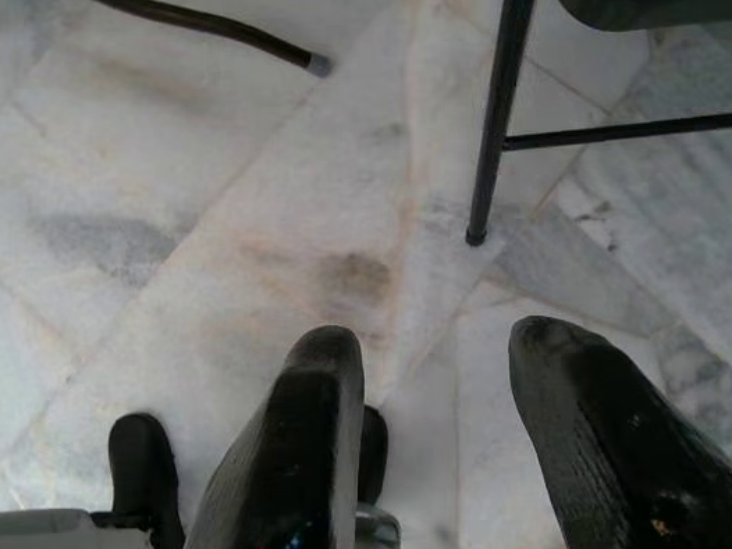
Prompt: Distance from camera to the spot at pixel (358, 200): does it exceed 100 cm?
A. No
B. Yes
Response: A

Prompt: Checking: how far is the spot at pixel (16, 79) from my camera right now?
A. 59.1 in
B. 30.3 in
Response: B

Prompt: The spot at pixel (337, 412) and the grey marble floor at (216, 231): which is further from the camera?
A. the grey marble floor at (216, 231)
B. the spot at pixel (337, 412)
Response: A

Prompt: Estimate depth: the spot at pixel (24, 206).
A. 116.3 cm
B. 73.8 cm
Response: B

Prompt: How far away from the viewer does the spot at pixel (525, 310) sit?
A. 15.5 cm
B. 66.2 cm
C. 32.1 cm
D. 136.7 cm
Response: B

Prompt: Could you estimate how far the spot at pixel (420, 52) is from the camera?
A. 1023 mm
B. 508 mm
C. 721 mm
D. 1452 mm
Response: C

